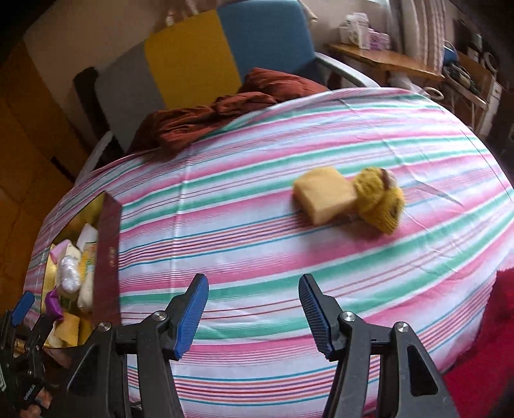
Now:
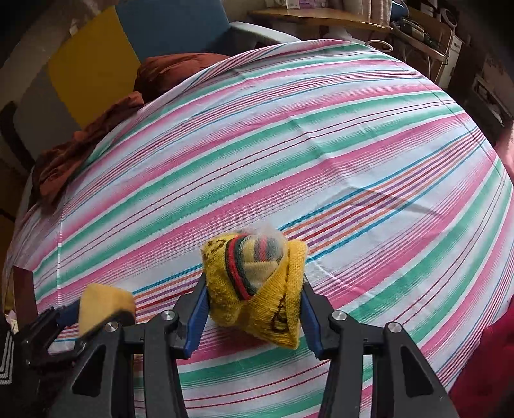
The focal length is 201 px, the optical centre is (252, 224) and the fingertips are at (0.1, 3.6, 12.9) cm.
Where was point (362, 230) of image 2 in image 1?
[423, 201]
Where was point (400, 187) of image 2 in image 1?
[441, 187]
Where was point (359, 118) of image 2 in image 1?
[420, 147]
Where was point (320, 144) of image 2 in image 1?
[400, 157]
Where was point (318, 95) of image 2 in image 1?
[397, 130]
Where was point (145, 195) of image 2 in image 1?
[295, 161]
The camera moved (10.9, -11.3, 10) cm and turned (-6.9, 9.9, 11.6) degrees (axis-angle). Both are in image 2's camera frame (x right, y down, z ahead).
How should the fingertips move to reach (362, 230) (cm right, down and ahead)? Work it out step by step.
Match in image 1: (423, 201)
Lens distortion: too large to triangulate
Depth ≈ 14.6 cm
Right of the camera ≈ 9.0 cm
Down from the camera ≈ 0.5 cm
From the fingertips = (right, down, depth) − fingertips = (9.0, 0.5, 14.6) − (0.1, 3.6, 12.9) = (8.9, -3.1, 1.7) cm
Would the fingertips close on that exact spot? no
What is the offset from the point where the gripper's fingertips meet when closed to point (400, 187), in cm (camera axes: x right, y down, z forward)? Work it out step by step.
Match in image 1: (441, 187)
Lens distortion: too large to triangulate
Depth ≈ 15.2 cm
Right of the camera ≈ 14.2 cm
Down from the camera ≈ -3.6 cm
From the fingertips = (right, down, depth) − fingertips = (14.2, -3.6, 15.2) − (0.1, 3.6, 12.9) = (14.1, -7.2, 2.3) cm
Would the fingertips close on that exact spot? no
